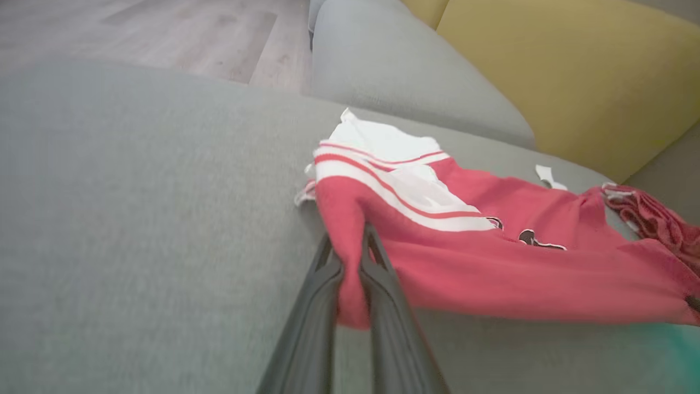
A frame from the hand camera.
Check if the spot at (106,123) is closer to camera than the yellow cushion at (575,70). yes
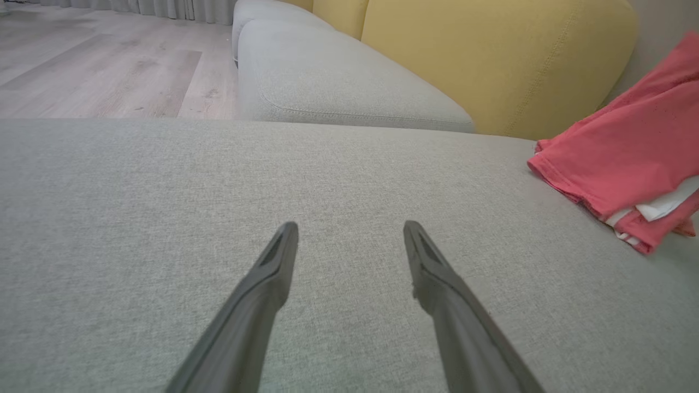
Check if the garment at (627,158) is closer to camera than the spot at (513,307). no
